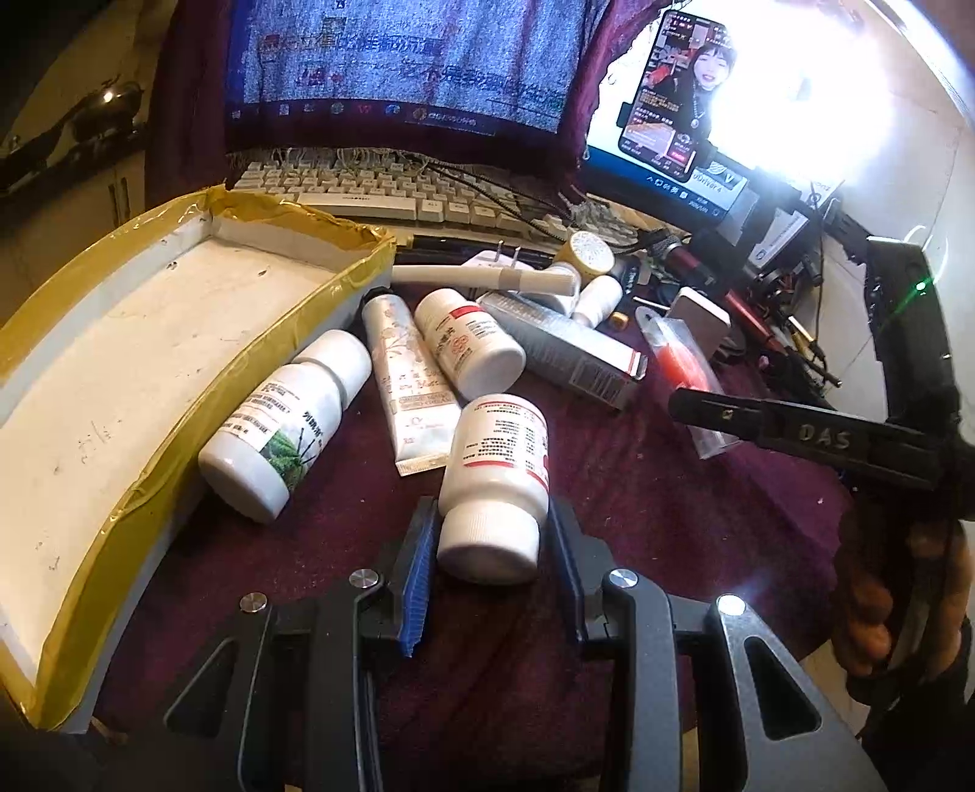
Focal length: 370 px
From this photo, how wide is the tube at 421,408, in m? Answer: 0.029
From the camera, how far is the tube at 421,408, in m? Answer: 0.155
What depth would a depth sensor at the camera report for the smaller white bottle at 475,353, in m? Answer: 0.157
